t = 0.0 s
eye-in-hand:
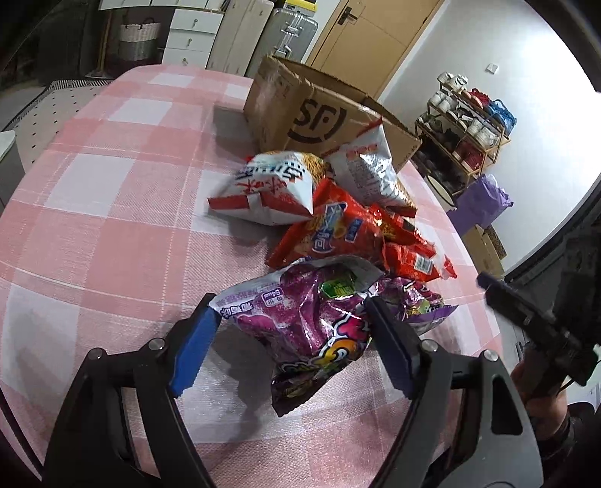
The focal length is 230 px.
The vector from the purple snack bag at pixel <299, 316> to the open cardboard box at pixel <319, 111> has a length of 19.5 centimeters.
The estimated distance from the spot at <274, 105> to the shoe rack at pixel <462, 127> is 160.8 centimeters.
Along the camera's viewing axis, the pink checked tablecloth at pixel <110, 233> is 13.4 centimeters out.
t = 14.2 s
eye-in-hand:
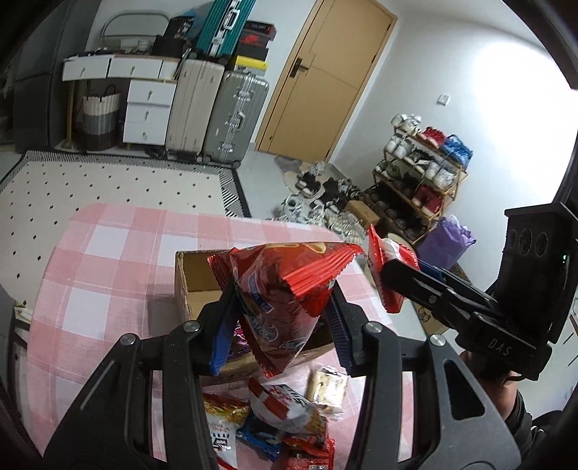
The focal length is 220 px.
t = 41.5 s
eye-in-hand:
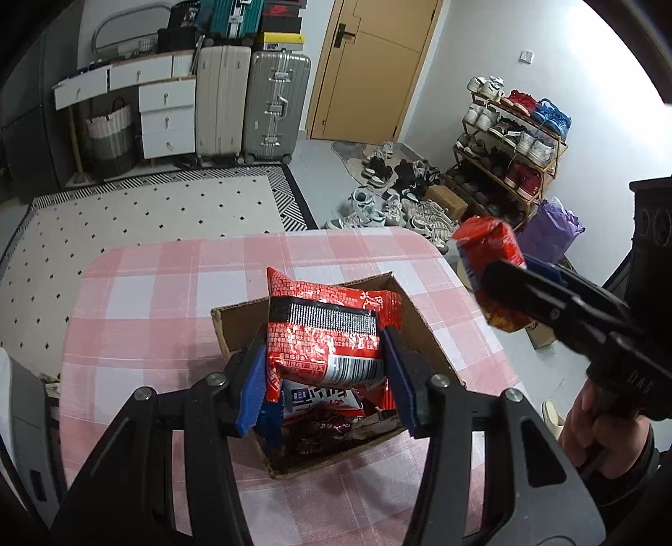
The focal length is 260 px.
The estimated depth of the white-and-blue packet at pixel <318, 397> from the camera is 20.0 centimeters.
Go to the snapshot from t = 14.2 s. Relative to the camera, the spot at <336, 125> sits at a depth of 231.7 centimeters.
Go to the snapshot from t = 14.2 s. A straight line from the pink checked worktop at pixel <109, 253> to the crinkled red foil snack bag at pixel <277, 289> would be 38.8 centimeters long.
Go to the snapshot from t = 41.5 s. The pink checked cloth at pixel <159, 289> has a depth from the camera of 32.8 centimeters.
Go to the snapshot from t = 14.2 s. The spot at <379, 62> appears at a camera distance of 183.9 centimeters.
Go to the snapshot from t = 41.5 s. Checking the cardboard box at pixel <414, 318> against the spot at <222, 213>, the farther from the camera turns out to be the spot at <222, 213>.
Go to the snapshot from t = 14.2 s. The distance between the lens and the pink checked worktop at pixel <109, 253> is 31.3 centimeters.
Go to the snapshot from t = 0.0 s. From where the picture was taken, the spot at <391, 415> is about 14.7 centimeters away.
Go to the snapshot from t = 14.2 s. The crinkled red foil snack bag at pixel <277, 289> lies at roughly 8.2 centimeters from the camera.
